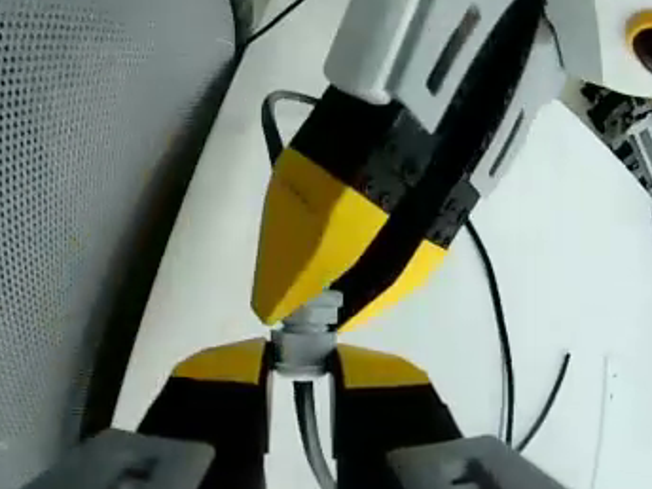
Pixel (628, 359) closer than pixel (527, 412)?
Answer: No.
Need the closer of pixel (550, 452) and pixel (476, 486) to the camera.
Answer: Pixel (476, 486).
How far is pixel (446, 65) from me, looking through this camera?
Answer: 0.084 meters.
